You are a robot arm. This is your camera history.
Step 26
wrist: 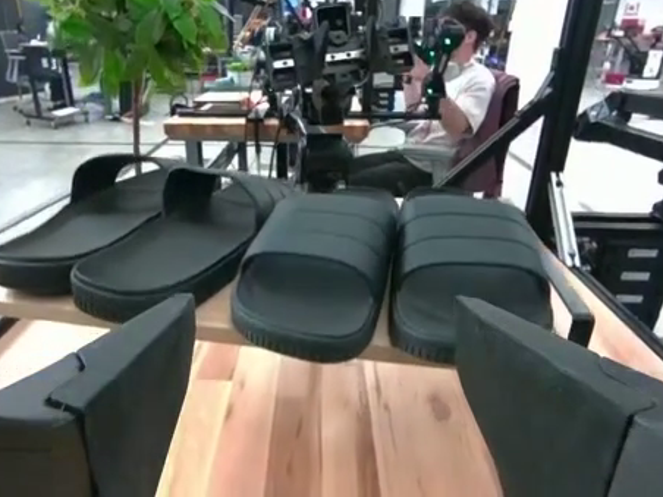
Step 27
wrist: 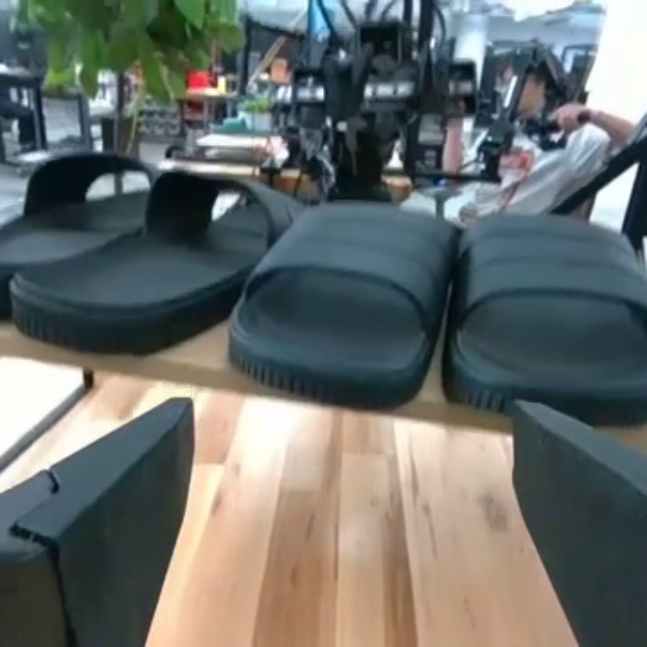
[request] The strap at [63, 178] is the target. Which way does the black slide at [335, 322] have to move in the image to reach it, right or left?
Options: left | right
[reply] left
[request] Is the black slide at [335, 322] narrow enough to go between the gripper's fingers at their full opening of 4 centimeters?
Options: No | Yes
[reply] No
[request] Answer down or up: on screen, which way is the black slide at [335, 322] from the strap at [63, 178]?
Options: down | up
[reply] down
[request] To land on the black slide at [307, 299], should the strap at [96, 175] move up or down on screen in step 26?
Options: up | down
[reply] down
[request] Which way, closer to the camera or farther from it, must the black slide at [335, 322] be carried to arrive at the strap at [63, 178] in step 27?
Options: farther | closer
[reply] farther
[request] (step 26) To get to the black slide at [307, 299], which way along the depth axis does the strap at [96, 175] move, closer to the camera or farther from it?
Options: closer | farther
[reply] closer
